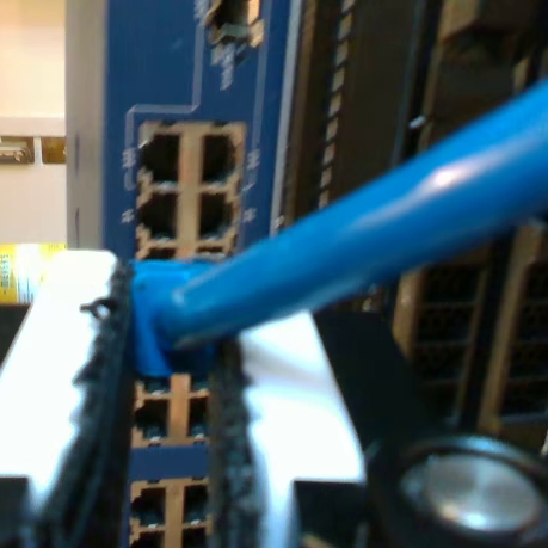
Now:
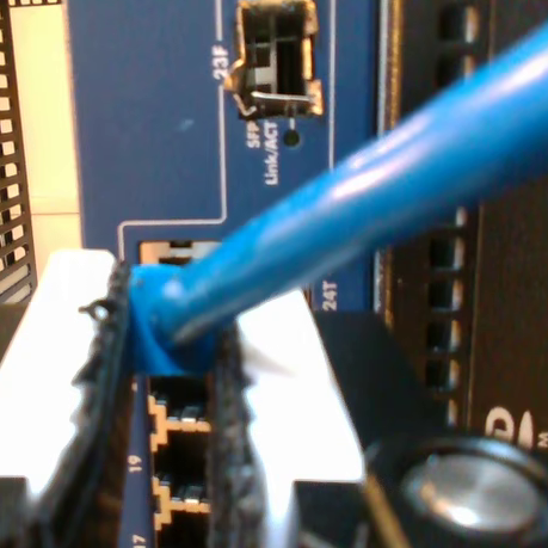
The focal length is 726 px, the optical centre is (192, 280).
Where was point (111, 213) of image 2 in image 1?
[123, 100]
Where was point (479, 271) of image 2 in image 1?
[343, 141]
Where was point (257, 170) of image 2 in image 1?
[216, 79]
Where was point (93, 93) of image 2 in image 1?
[118, 19]
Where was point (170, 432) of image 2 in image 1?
[150, 248]
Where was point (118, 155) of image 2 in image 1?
[131, 61]
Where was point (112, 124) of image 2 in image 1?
[129, 40]
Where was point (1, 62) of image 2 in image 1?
out of view
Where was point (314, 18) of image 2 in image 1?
out of view
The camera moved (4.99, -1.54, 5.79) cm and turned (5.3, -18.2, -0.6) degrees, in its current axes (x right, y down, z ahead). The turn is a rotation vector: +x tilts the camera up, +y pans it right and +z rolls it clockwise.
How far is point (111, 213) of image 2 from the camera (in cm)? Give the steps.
In image 1: (123, 100)
Lens distortion: small
Corrected for the turn = (123, 100) rotated by (-5.3, 18.2, 0.6) degrees = (357, 168)
Parallax in x = 357 - 111 = 246 px
Pixels from centre = 357 - 192 = 165 px
Depth = (focal length × move right - pixels from centre × move ahead) / parallax = (726 × 4.99 - 165 × 5.79) / 246 = (3622.74 - 955.35) / 246 = 2667.39 / 246 = 10.8 cm
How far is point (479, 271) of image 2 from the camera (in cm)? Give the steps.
In image 1: (343, 141)
Lens distortion: small
Corrected for the turn = (343, 141) rotated by (-5.3, 18.2, 0.6) degrees = (607, 200)
Parallax in x = 607 - 479 = 128 px
Pixels from centre = 607 - 192 = 415 px
Depth = (focal length × move right - pixels from centre × move ahead) / parallax = (726 × 4.99 - 415 × 5.79) / 128 = (3622.74 - 2402.85) / 128 = 1219.89 / 128 = 9.5 cm
